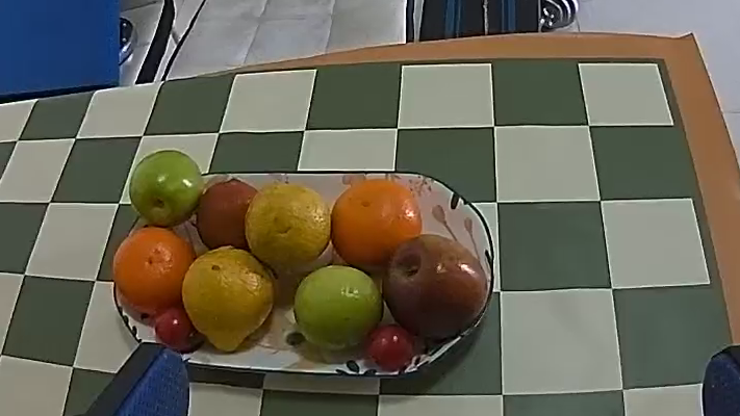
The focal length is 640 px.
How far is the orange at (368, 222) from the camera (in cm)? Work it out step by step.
Physical span ≈ 6.4 cm
Edge pixels: (337, 252), (407, 188)
Apparent span = √((407 - 337)² + (252 - 188)²) = 95 px
Depth = focal length × physical span / apparent span = 640 × 6.4 / 95 = 43.1 cm
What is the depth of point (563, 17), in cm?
162.1
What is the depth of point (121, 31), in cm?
108.3
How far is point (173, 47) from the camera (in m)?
1.142
